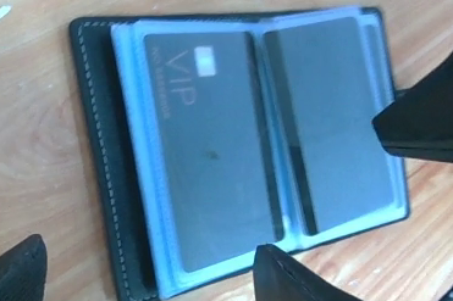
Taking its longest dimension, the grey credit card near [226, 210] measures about 9 cm.
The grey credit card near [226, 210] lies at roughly 20 cm from the camera.
